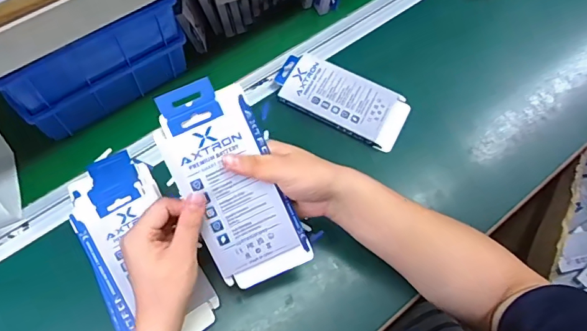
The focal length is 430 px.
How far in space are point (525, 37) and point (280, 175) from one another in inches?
19.61

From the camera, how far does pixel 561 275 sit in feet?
3.014

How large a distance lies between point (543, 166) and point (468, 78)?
212 millimetres

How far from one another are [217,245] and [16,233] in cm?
24.9

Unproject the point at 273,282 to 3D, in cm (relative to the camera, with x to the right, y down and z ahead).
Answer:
(-2.1, 12.6, 46.9)

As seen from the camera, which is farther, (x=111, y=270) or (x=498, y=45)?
(x=498, y=45)

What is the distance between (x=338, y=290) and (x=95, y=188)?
0.942 ft

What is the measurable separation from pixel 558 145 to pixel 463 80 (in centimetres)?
19.2

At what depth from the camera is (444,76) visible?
0.713 metres

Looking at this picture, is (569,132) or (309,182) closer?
(309,182)

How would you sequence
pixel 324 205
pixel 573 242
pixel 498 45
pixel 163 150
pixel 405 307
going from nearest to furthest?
pixel 163 150
pixel 324 205
pixel 405 307
pixel 498 45
pixel 573 242

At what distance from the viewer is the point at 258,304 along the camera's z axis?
0.457 meters

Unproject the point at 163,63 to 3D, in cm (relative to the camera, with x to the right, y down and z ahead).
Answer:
(-15.6, -12.3, 52.3)

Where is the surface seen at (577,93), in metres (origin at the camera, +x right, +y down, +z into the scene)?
(0.381, -0.097, 0.582)

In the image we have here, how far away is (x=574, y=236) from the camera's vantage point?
3.118ft

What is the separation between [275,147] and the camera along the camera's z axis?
1.286 ft

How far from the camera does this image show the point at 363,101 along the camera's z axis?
1.783 ft

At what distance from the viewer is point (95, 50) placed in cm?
44.9

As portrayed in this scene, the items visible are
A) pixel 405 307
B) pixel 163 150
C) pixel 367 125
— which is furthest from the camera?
pixel 367 125

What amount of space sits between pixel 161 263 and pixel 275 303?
0.478 feet

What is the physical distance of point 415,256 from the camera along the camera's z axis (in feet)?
1.374

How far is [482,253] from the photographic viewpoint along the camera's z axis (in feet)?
1.364

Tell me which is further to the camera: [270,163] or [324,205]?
[324,205]
